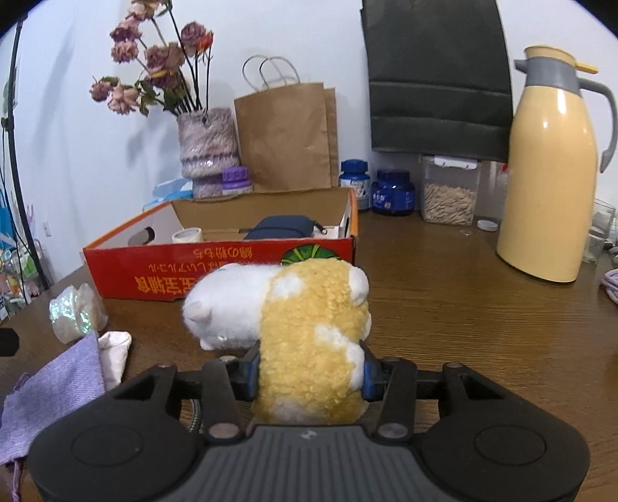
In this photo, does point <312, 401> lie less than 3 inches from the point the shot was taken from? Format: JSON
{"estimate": false}

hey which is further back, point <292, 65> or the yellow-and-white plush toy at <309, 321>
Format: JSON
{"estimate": "point <292, 65>"}

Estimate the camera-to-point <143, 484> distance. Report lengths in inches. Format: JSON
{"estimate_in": 1.4}

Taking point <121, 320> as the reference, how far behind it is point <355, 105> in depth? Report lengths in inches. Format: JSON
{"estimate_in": 9.8}

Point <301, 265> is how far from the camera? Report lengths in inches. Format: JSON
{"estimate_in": 5.7}

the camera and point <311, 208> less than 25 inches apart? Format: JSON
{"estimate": true}

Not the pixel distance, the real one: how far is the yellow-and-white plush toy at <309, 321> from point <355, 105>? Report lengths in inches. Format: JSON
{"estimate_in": 21.9}

